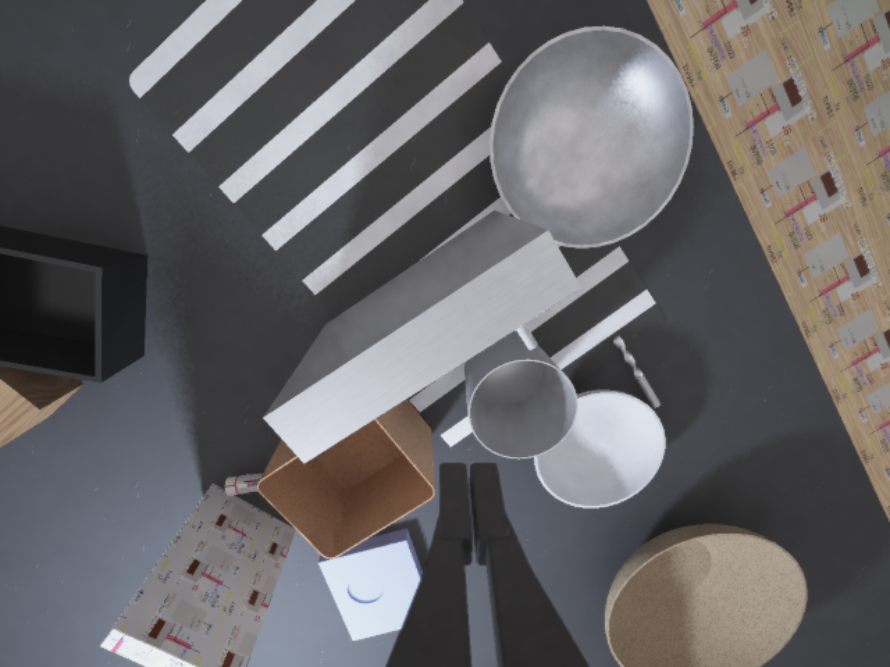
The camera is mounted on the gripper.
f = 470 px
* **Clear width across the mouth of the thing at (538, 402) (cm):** 10 cm
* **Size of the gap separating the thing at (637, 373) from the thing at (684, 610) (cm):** 15 cm
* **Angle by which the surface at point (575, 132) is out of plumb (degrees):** 90°
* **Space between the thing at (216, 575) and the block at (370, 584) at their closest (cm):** 4 cm
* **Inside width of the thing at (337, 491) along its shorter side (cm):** 11 cm
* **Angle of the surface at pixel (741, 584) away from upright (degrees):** 52°
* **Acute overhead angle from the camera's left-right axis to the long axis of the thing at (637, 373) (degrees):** 55°
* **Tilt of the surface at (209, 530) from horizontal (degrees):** 90°
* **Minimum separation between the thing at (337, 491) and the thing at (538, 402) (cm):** 6 cm
